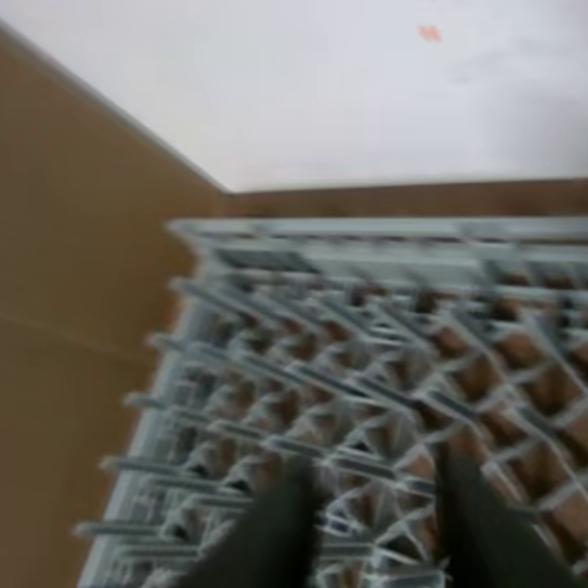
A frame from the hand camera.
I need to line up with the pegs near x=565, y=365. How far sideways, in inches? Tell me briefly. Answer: Taken left-right from the claw, the pegs near x=565, y=365 is located 5.2 inches right.
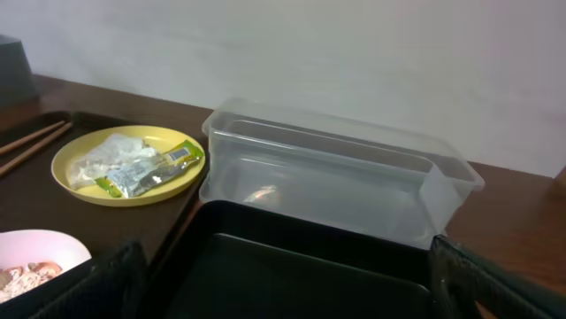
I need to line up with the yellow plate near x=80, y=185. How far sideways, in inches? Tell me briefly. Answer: Taken left-right from the claw, the yellow plate near x=80, y=185 is located 9.3 inches left.
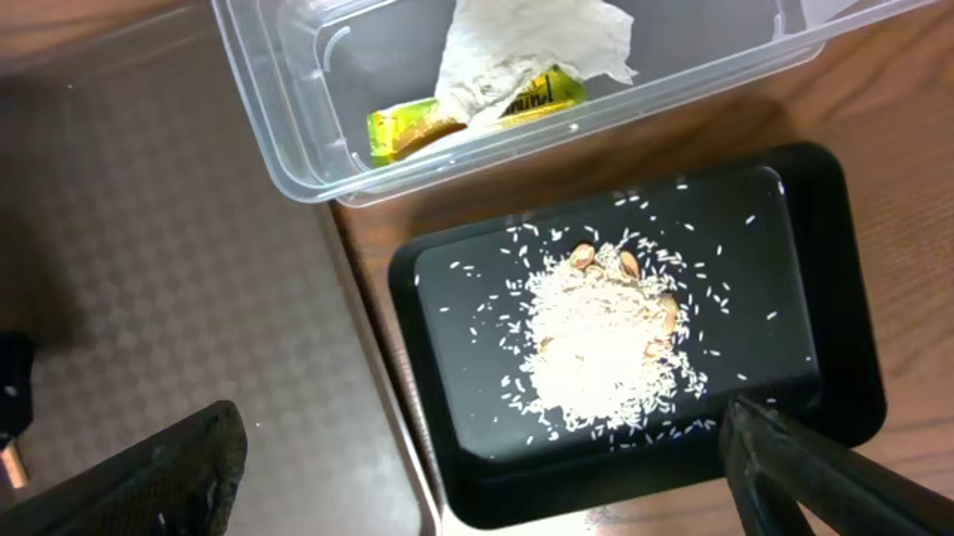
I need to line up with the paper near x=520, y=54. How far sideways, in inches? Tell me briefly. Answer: Taken left-right from the claw, the paper near x=520, y=54 is located 1.1 inches right.
